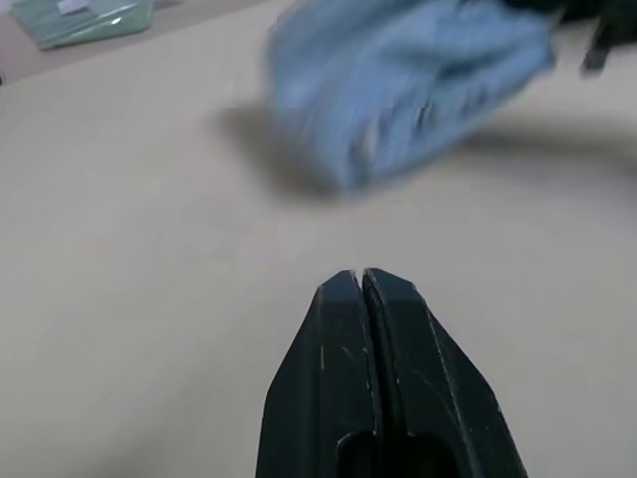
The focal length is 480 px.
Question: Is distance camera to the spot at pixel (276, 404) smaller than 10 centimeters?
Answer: yes

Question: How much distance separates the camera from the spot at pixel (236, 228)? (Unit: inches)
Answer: 9.3

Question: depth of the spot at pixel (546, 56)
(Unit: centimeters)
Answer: 25.7

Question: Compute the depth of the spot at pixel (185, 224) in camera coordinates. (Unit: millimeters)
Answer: 240

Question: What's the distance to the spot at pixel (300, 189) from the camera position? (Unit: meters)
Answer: 0.265

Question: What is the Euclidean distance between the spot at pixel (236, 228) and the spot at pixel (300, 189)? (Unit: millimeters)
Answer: 47

